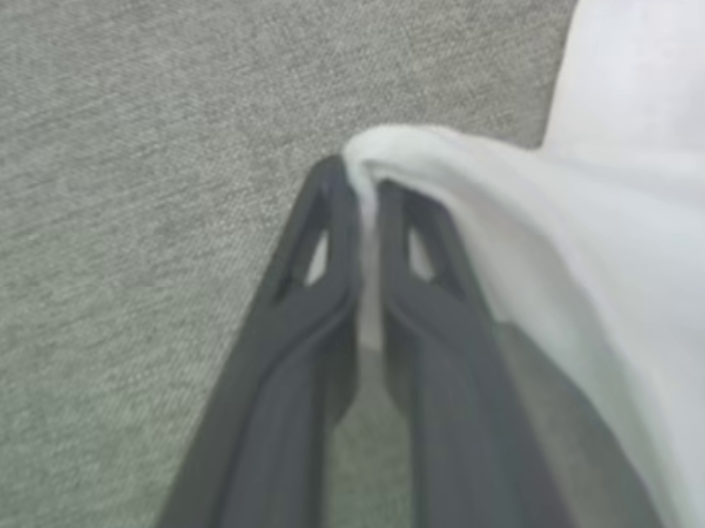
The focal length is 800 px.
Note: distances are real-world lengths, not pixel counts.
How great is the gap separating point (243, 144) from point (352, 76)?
0.024m

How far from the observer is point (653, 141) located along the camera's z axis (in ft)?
0.431

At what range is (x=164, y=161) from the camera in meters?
0.147

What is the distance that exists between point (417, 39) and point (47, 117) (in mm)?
72

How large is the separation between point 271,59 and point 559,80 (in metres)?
0.055

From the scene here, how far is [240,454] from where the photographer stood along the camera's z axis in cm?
7.0

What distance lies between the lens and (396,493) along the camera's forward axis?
131 mm

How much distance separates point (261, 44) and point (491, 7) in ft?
0.150

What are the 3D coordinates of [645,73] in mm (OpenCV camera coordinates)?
(52, -33, 134)

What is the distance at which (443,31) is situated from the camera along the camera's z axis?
0.149 metres

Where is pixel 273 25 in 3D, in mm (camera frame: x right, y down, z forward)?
(-16, -47, 153)

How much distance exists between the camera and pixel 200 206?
0.145m

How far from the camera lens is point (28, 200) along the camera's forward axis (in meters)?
0.148

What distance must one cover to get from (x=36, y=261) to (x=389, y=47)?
0.244 feet

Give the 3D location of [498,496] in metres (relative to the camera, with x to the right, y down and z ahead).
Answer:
(0.012, 0.018, 0.065)

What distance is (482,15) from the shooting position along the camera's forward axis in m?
0.149

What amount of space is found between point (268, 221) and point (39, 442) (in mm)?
51

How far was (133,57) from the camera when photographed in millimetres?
154
